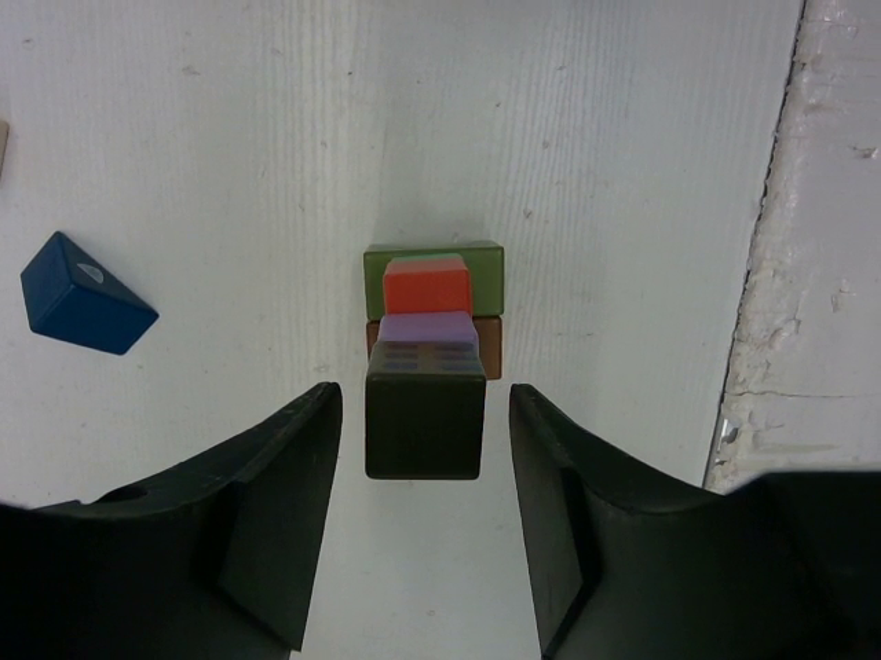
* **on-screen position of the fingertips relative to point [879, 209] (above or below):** below
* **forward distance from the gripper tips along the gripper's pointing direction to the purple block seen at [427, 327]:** 4 centimetres
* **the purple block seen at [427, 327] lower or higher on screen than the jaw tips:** higher
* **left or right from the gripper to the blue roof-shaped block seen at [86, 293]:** left
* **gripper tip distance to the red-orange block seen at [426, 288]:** 6 centimetres
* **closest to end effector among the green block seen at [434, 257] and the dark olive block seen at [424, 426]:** the dark olive block
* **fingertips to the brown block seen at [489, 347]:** 9 centimetres
